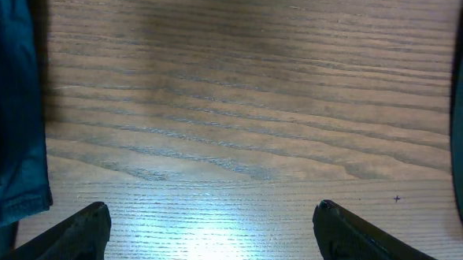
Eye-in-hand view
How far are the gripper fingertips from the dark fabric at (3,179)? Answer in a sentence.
Distance from the claw tips to the dark fabric at (3,179) is estimated at 0.149 meters.

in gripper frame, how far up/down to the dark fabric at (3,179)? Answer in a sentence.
For the arm to point straight at the dark fabric at (3,179), its up/down shift in gripper coordinates is 0.031 meters down.

